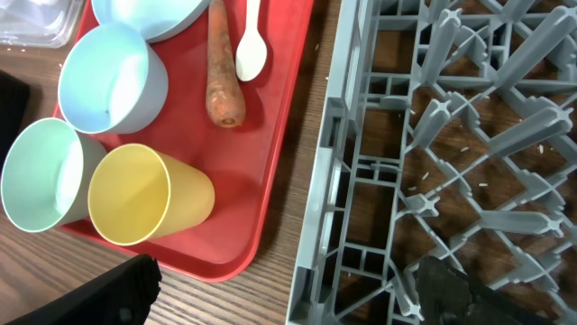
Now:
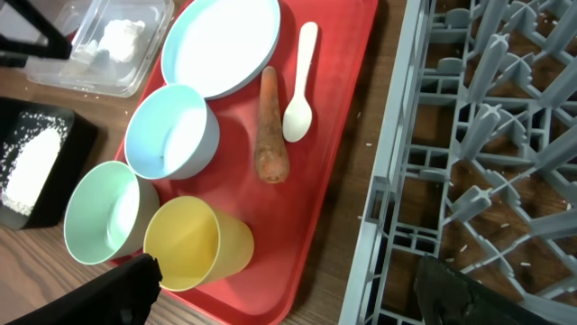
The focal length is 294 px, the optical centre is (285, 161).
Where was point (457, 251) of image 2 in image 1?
[419, 179]
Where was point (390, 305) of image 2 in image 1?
[355, 238]
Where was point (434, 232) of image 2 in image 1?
[396, 161]
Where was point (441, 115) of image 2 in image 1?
[402, 41]
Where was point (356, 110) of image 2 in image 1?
[314, 42]
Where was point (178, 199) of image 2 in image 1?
[121, 149]
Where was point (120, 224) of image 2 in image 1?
[66, 187]
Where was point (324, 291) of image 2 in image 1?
[289, 232]
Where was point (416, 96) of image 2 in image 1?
[376, 19]
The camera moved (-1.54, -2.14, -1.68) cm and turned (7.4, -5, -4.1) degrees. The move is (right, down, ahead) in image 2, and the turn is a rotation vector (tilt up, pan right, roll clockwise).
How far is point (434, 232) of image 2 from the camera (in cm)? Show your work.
Match in image 1: (396, 161)
Lens distortion: small
Corrected for the turn = (396, 161) rotated by (-7.4, 5, 4.1) degrees = (426, 209)
Parallax in y = 209 - 232 = -23 px
Pixels from centre = 209 - 161 = 48 px
Depth = (focal length × move down - pixels from centre × move ahead) / parallax = (294 × (-2.14) - 48 × (-1.68)) / (-23) = (-629.16 - (-80.64)) / (-23) = -548.52 / (-23) = 23.8 cm
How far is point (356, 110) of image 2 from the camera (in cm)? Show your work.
Match in image 1: (314, 42)
Lens distortion: small
Corrected for the turn = (314, 42) rotated by (-7.4, 5, 4.1) degrees = (345, 86)
Parallax in y = 86 - 110 = -24 px
Pixels from centre = 86 - 161 = -75 px
Depth = (focal length × move down - pixels from centre × move ahead) / parallax = (294 × (-2.14) - (-75) × (-1.68)) / (-24) = (-629.16 - 126) / (-24) = -755.16 / (-24) = 31.5 cm
